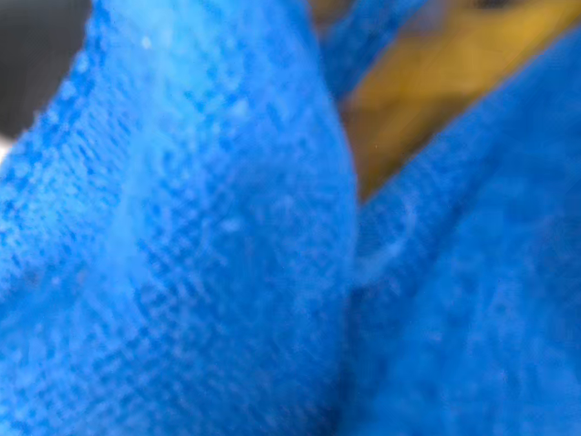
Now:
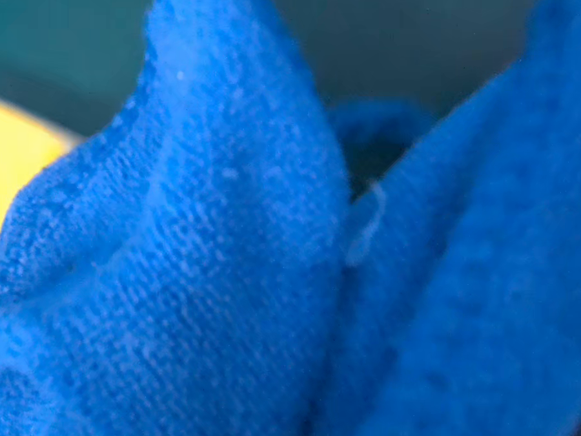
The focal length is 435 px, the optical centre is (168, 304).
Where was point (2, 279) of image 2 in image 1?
moved
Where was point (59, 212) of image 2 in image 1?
moved
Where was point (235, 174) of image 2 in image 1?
moved
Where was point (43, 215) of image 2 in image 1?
moved
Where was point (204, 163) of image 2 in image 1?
moved
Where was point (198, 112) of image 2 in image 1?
moved
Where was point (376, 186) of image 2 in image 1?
moved
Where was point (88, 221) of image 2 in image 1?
moved
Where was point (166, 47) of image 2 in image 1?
moved
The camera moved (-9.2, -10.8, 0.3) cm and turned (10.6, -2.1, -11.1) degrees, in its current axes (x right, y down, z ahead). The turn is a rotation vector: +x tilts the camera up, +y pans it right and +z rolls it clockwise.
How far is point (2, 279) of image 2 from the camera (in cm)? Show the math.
In image 1: it moved, so can't triangulate
Depth ≈ 8.4 cm
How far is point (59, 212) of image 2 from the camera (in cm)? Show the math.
In image 1: it moved, so can't triangulate
Depth ≈ 8.3 cm
